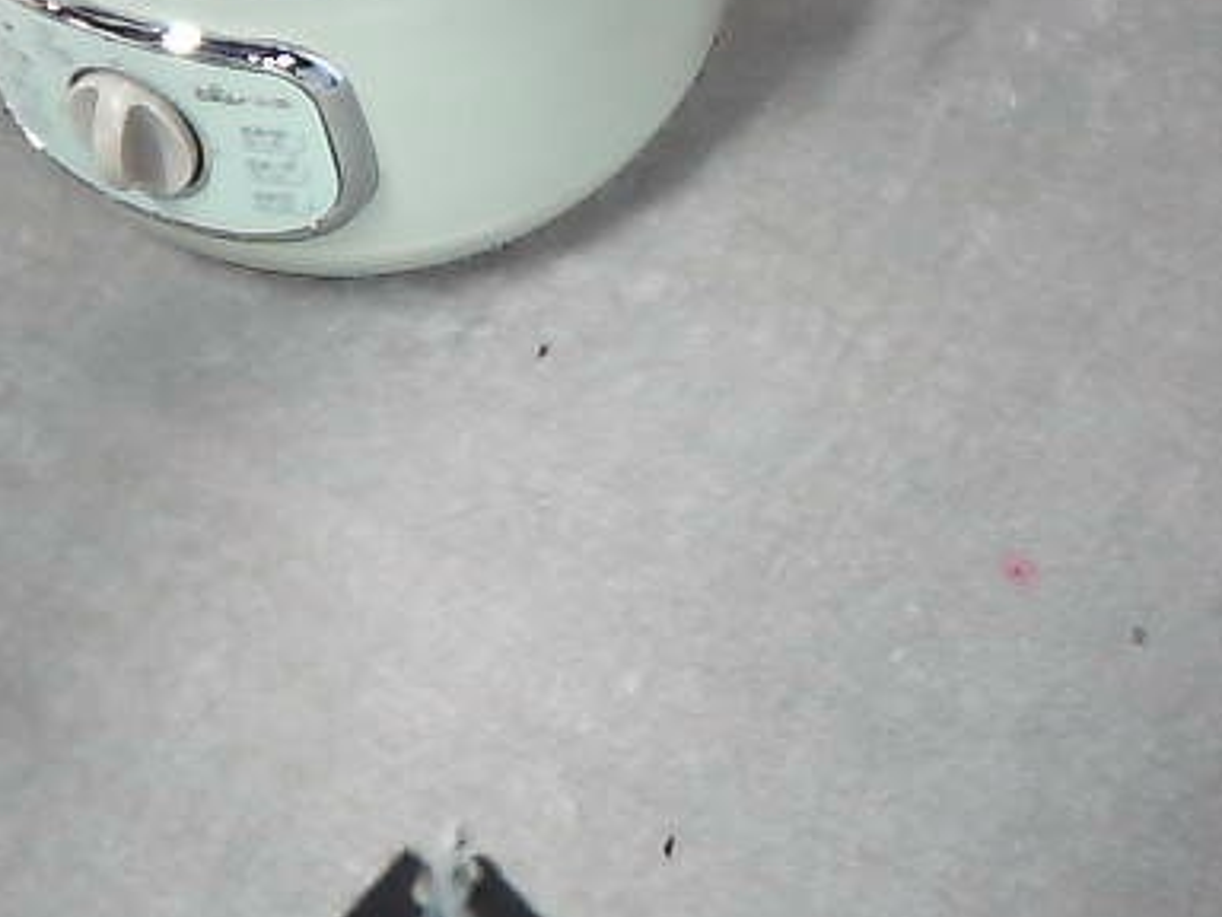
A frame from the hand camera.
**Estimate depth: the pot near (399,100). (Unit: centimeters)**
38

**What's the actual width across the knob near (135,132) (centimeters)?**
3

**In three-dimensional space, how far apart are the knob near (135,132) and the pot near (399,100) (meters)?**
0.07

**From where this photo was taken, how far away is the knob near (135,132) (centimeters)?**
39

